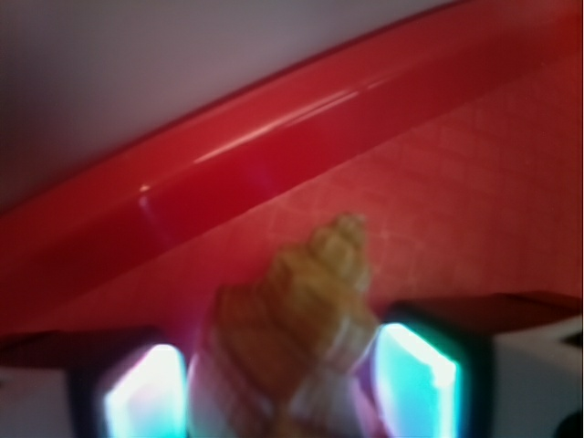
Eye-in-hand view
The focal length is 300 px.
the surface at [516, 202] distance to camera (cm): 7.3
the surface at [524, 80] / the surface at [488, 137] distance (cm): 2.3
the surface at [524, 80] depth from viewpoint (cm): 7.7
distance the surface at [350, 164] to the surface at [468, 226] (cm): 3.4
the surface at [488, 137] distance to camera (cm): 7.4
